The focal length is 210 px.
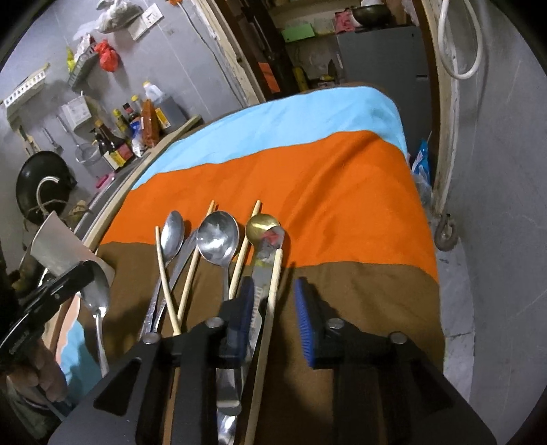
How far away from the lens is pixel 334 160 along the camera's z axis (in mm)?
189

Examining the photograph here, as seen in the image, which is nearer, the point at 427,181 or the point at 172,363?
the point at 172,363

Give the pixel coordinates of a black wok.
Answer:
[30, 181]

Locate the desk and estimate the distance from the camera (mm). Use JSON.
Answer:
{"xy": [359, 205], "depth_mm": 153}

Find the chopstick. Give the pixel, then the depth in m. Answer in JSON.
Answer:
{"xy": [270, 301], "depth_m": 0.123}

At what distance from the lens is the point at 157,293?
0.166 meters

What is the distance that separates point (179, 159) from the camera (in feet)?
1.168

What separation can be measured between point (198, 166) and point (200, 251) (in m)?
0.193

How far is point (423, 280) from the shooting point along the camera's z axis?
0.106 metres

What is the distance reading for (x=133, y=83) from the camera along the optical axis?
60.5cm

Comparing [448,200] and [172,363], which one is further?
[448,200]

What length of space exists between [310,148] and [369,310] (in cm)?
17.8

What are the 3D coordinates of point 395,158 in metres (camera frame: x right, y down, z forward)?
(0.128, -0.072, 0.181)

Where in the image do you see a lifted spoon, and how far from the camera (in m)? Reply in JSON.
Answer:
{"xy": [96, 291], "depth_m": 0.120}

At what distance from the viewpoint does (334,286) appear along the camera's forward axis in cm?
12.0

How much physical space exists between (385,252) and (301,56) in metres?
1.909

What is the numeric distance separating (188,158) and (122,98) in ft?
2.681

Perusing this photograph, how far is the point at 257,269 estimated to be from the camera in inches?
5.77

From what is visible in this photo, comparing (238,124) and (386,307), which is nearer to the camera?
(386,307)

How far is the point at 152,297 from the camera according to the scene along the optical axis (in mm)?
164

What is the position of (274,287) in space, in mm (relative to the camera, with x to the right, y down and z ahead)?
(2, 37, 128)
